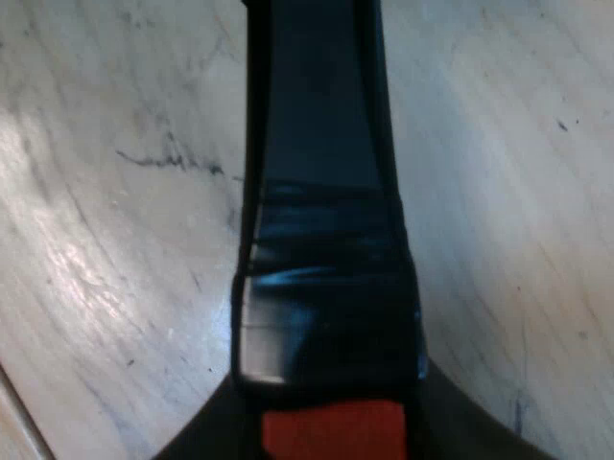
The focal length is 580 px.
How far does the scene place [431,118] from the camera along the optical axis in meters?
0.18

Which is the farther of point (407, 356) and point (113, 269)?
point (113, 269)

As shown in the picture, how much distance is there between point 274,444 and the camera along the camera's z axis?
7.8cm

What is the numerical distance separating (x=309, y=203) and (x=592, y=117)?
133mm

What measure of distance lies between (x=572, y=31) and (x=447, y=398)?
0.15m

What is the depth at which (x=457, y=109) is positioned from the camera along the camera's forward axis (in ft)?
0.59

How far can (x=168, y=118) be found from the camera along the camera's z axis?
0.585 ft

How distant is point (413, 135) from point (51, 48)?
0.375ft

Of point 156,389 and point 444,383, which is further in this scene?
point 156,389

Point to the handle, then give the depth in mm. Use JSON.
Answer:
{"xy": [326, 250], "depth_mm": 82}

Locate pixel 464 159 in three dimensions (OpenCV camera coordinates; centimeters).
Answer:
(4.5, -2.4, 17.7)

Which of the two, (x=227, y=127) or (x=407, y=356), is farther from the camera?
(x=227, y=127)

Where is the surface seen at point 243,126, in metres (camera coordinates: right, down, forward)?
(-0.022, -0.035, 0.178)

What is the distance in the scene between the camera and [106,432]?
0.536ft

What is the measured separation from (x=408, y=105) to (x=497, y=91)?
2.8 cm

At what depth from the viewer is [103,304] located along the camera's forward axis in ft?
0.56

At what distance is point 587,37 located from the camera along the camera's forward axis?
184 millimetres

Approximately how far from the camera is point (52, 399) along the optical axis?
0.17 meters
